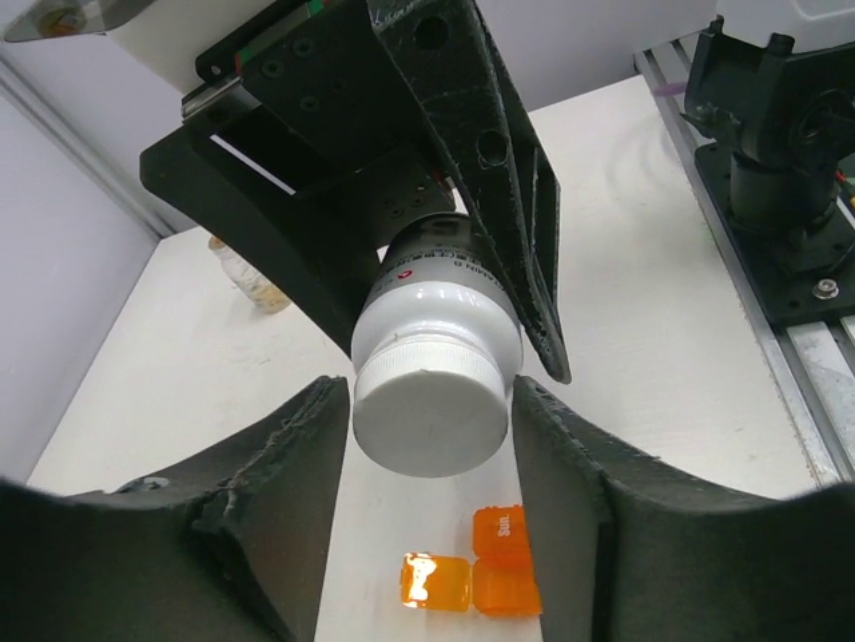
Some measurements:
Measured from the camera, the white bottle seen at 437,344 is 13 centimeters away.
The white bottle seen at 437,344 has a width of 5 centimeters.
